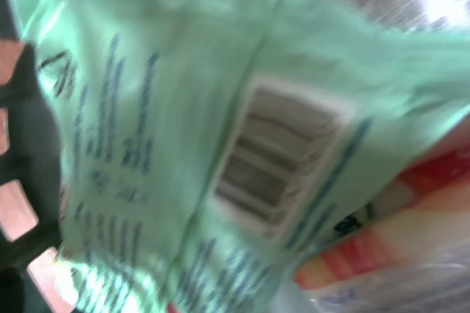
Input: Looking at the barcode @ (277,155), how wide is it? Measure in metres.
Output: 0.015 metres.
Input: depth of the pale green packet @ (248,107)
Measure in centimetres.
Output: 5.5 centimetres.
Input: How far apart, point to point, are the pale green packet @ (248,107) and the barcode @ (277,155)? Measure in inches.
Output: 0.4 inches.
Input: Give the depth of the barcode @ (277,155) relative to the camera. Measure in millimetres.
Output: 57 millimetres.
